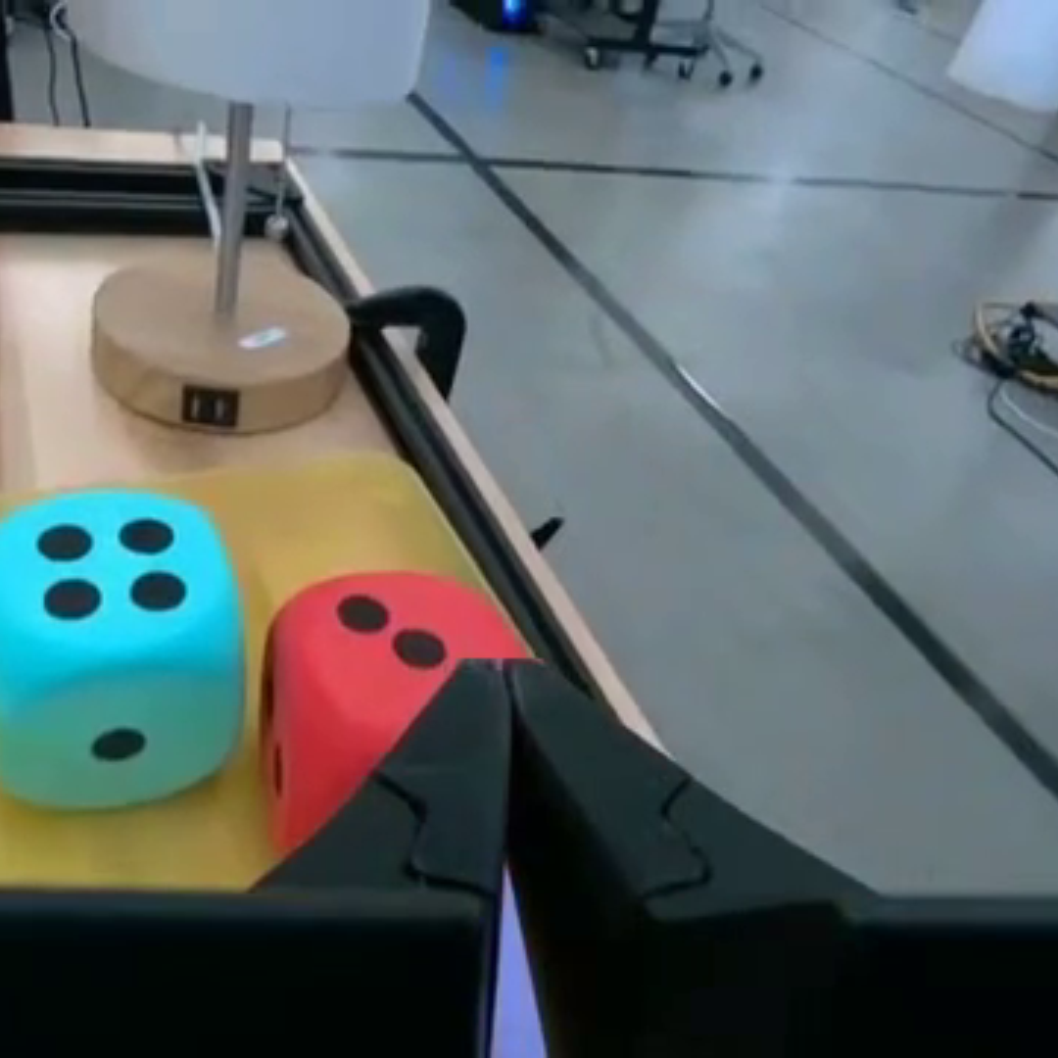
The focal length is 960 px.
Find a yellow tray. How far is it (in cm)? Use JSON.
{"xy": [327, 518], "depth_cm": 45.0}
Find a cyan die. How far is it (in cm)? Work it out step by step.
Position in the image: (104, 589)
Edge pixels: (101, 491), (117, 805)
Apparent size = √((117 − 101)² + (805 − 491)²) = 314 px
Actual size ≈ 10.5 cm
Distance = focal length × actual size ÷ apparent size = 960 × 10.5 ÷ 314 = 32.1 cm
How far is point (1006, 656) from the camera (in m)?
1.854
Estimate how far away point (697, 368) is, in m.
2.462
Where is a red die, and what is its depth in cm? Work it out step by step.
Position in the image: (380, 630)
Edge pixels: (264, 749), (460, 584)
Apparent size = √((460 − 264)² + (749 − 584)²) = 256 px
Actual size ≈ 8.4 cm
Distance = focal length × actual size ÷ apparent size = 960 × 8.4 ÷ 256 = 31.5 cm
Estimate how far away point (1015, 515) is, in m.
2.257
